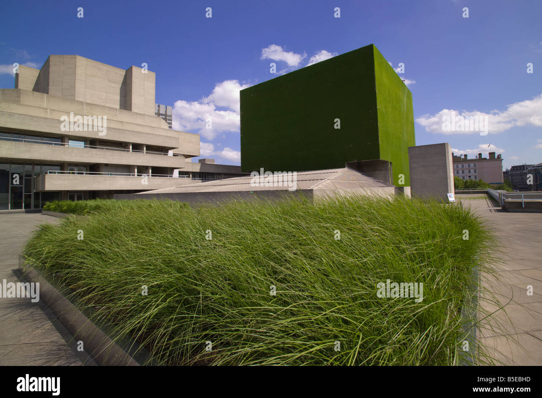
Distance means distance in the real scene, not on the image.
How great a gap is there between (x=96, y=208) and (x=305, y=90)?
1416cm

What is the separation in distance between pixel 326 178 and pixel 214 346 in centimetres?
853

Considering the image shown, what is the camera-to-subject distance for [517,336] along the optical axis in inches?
87.6

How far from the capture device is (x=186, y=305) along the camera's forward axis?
2170mm

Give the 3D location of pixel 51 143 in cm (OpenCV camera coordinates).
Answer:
(-2044, -513, 2378)

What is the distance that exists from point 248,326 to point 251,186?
8.60 meters

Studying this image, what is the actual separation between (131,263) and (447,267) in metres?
3.27

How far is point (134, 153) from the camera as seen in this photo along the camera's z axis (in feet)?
92.4

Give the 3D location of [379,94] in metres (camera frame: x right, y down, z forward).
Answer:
(6.41, -6.17, 14.90)

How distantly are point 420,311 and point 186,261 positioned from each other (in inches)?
77.8

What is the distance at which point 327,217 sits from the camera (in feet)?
11.3

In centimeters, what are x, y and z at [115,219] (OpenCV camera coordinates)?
(-297, 39, 487)

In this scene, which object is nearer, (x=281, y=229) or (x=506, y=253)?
(x=281, y=229)

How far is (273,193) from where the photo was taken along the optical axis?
795 cm

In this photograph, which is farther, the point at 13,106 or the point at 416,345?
the point at 13,106

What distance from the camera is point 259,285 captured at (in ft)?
6.62

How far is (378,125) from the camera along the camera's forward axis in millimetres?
14546

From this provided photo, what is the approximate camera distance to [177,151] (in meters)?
35.5

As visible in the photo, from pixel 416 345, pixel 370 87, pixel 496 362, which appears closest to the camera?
pixel 416 345

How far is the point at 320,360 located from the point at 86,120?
32658mm

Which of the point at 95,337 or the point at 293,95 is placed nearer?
the point at 95,337

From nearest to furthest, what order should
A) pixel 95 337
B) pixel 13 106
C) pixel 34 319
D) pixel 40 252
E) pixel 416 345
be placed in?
pixel 416 345 → pixel 95 337 → pixel 34 319 → pixel 40 252 → pixel 13 106
